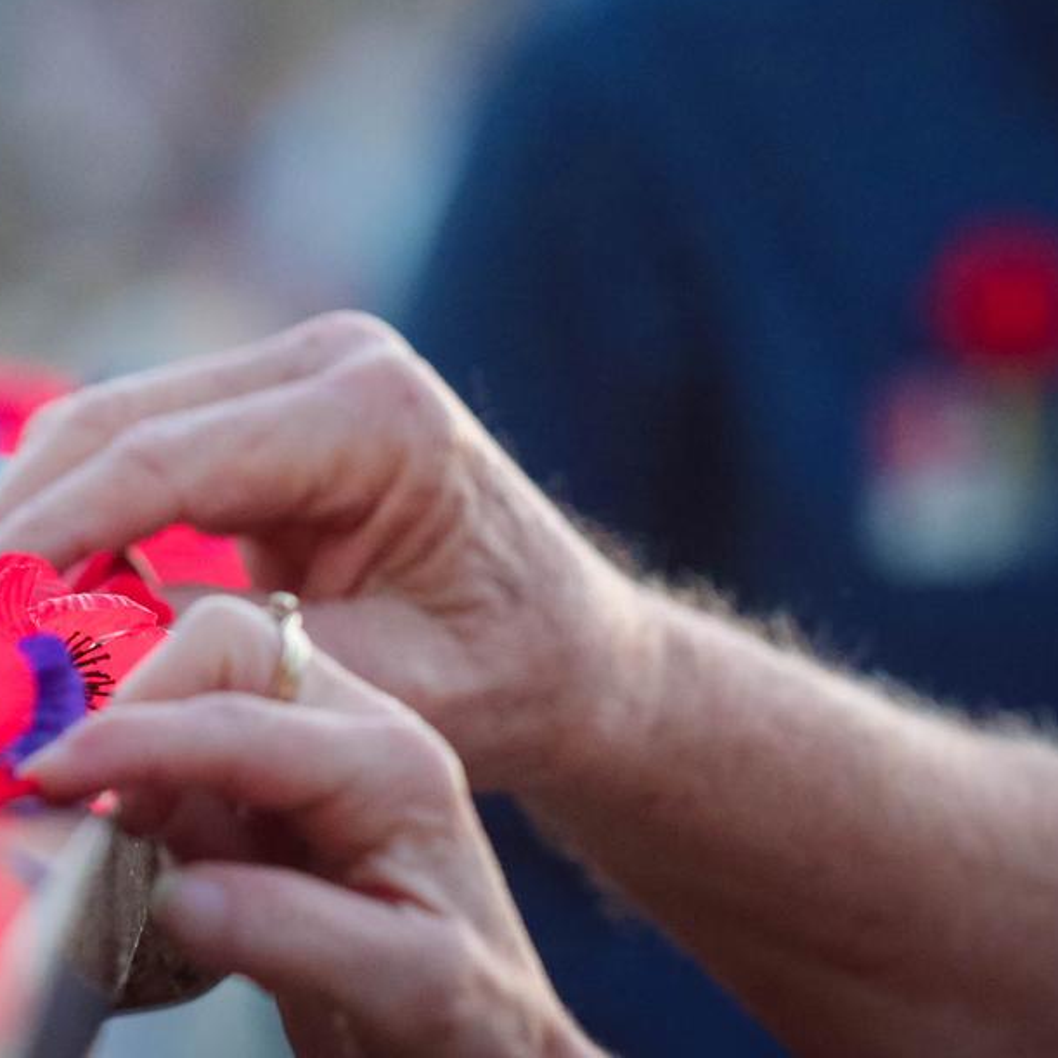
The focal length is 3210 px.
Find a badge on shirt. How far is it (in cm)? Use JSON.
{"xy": [984, 409], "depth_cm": 94.5}
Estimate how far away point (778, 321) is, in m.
0.949
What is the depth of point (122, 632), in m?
0.524
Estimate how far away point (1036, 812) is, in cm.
66.5
